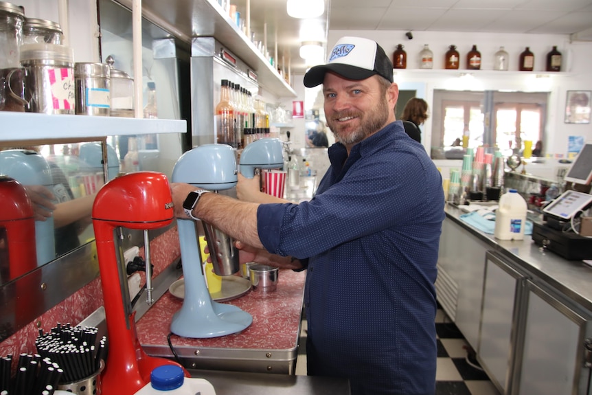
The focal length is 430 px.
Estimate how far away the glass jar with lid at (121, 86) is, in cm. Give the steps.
Opposite edges: (112, 56), (118, 116)
Actual size ≈ 12.6 cm
Size in the image = sqrt((118 - 112)^2 + (116 - 56)^2) = 60 px
Depth = focal length * actual size / size in the image = 430 * 12.6 / 60 = 90.3 cm
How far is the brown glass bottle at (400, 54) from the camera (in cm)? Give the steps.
Opposite edges: (399, 43), (399, 68)
Actual size ≈ 35.8 cm
Size in the image = 68 - 43 = 25 px
Depth = focal length * actual size / size in the image = 430 * 35.8 / 25 = 615.8 cm
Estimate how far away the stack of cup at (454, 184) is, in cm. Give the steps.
Opposite edges: (456, 169), (453, 202)
Actual size ≈ 31.6 cm
Size in the image = sqrt((456 - 453)^2 + (202 - 169)^2) = 33 px
Depth = focal length * actual size / size in the image = 430 * 31.6 / 33 = 411.8 cm
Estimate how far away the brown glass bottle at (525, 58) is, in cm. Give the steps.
Opposite edges: (527, 46), (526, 71)
Actual size ≈ 34.6 cm
Size in the image = sqrt((527 - 526)^2 + (71 - 46)^2) = 25 px
Depth = focal length * actual size / size in the image = 430 * 34.6 / 25 = 595.1 cm
